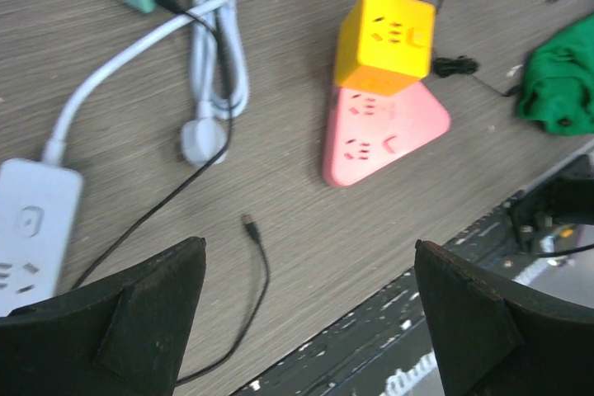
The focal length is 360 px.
right or left: where does the yellow cube seen at (384, 45) have to go to get to the white power strip seen at (30, 219)? Answer in JSON. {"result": "left"}
Would the fingertips stop short of the white power strip seen at (30, 219) with the gripper advancing 1 inch? Answer in JSON. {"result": true}
If the robot picked up the white power strip seen at (30, 219), which way would it have to carry it in the image to reach the yellow cube seen at (384, 45), down or up? Answer in JSON. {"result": "up"}
